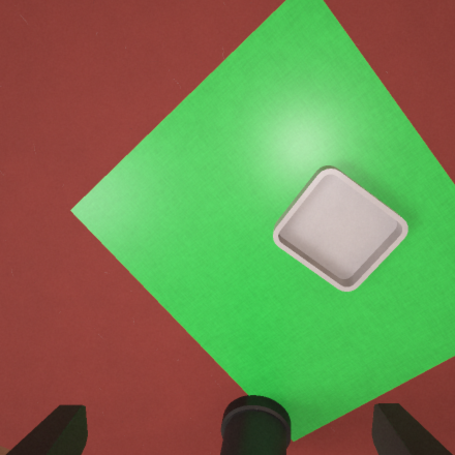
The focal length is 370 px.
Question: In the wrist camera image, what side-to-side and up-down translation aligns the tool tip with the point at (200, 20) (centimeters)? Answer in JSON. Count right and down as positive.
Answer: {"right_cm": -2.9, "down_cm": -19.6}

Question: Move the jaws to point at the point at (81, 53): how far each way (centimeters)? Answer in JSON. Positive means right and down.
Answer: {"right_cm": -14.9, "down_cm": -17.2}

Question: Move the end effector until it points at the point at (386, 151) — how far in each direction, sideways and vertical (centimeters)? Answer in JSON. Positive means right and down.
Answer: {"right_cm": 15.0, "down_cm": -7.7}

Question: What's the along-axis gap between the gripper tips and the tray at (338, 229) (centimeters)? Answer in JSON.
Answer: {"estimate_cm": 28.4}

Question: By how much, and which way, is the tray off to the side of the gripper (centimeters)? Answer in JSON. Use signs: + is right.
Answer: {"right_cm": 11.1}

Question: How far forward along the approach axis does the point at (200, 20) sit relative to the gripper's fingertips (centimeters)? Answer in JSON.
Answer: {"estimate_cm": 28.3}

